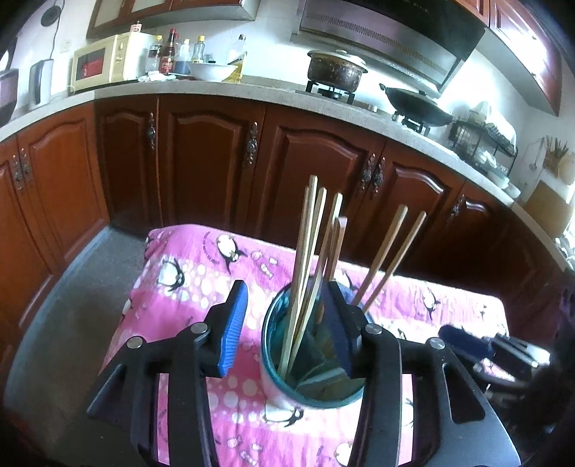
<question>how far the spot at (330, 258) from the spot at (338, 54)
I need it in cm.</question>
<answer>Around 79.9cm.</answer>
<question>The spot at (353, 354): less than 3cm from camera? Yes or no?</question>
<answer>No.</answer>
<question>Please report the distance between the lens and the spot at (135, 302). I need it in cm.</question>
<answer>Around 28.5cm.</answer>
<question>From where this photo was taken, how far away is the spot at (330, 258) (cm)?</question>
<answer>Around 19.6cm.</answer>
